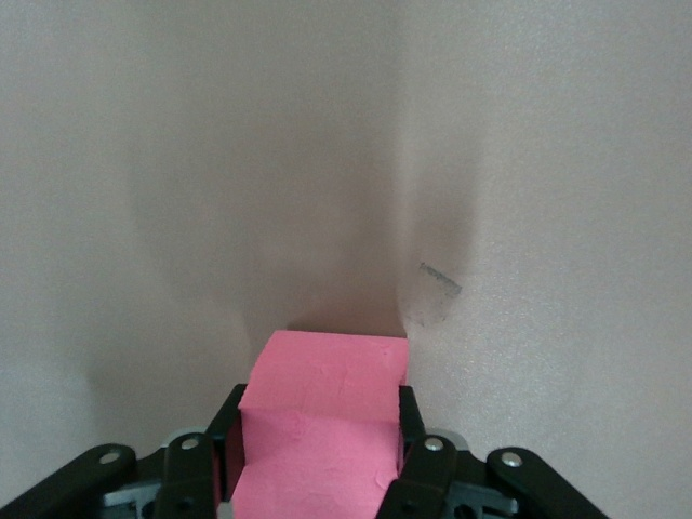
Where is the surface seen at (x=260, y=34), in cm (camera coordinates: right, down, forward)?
(-3.5, -9.0, 16.2)

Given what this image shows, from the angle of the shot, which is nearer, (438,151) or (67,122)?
(438,151)

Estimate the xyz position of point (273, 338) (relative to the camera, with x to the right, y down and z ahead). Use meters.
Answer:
(-0.032, 0.031, 0.174)

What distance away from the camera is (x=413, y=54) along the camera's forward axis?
0.155 metres

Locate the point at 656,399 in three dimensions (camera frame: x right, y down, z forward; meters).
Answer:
(0.126, 0.056, 0.171)

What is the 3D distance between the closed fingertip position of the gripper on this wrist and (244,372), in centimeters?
5.4

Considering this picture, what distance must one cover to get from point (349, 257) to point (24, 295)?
6.63 inches

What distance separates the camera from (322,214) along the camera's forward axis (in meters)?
0.175

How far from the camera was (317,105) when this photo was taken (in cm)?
16.5

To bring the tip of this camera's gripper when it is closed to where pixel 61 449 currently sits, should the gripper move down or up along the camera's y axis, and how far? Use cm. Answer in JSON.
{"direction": "down", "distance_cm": 4.0}

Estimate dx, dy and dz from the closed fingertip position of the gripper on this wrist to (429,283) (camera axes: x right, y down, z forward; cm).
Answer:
(4.4, -5.4, 1.0)

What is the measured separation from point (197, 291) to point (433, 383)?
0.115 meters

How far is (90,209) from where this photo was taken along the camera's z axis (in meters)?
0.192

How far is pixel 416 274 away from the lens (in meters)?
0.174

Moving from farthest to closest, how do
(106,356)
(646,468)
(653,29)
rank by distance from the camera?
(106,356), (646,468), (653,29)

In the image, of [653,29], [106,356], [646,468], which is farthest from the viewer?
[106,356]

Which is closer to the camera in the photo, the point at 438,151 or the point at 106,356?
the point at 438,151

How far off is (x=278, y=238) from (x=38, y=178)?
118 millimetres

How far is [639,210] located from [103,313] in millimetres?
239

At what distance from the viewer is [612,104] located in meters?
0.148

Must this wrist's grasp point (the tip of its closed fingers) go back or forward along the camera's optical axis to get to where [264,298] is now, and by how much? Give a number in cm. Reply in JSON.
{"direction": "forward", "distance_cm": 2.4}

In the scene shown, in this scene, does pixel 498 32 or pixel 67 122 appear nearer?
pixel 498 32

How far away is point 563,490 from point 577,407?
0.095 metres

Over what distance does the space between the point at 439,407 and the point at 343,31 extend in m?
0.160

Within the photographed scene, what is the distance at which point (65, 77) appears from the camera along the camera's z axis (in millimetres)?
179

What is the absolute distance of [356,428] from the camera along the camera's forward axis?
0.419 feet

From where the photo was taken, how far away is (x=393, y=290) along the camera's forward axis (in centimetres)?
17.8
